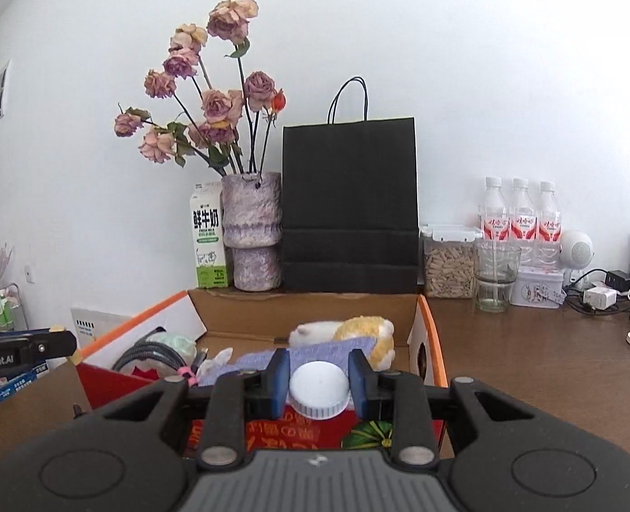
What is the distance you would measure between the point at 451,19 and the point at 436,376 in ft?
2.37

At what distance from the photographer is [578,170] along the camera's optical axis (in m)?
0.54

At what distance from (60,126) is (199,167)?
0.73 m

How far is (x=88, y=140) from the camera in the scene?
0.89 m

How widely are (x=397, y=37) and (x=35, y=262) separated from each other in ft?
5.24

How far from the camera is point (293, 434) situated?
0.21 metres

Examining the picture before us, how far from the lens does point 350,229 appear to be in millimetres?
608

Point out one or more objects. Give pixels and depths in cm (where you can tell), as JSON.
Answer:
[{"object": "coiled dark cable", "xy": [151, 353]}, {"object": "glass", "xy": [496, 276]}, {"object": "white-capped bottle", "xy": [319, 386], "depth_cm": 11.8}]

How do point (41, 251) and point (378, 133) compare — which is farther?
point (41, 251)

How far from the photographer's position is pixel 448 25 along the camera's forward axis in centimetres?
56.1

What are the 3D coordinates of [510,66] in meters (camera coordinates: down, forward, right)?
(-0.413, 0.544, 0.412)

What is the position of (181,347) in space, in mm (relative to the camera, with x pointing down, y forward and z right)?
(97, 332, -144)

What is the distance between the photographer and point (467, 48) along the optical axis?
0.56 meters

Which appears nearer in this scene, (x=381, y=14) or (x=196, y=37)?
(x=196, y=37)

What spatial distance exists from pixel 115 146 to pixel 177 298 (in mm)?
713

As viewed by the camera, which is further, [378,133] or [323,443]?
[378,133]

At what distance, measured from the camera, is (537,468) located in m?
0.04

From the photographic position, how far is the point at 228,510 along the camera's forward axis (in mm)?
39
